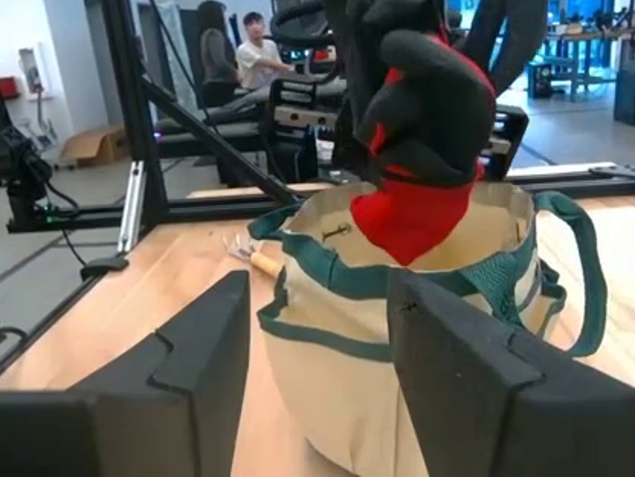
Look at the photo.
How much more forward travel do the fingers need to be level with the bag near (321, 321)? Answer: 12.0 centimetres
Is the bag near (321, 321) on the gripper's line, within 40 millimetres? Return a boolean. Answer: false
